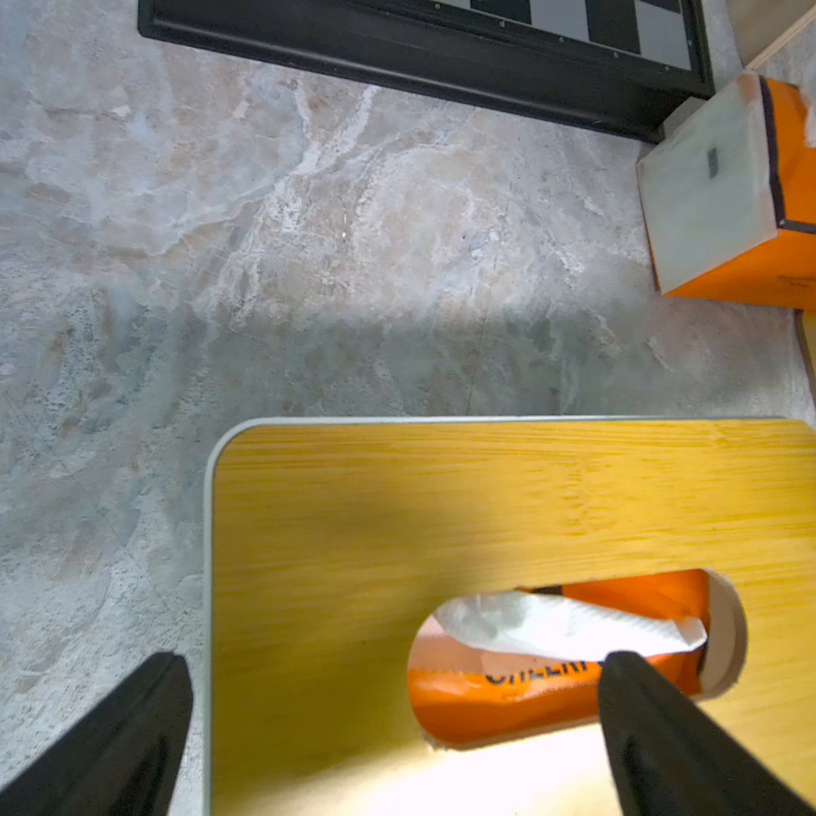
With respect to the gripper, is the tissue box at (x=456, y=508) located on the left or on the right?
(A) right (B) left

A

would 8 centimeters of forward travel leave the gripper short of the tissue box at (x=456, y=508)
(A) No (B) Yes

A

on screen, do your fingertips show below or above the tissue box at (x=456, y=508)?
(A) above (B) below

B

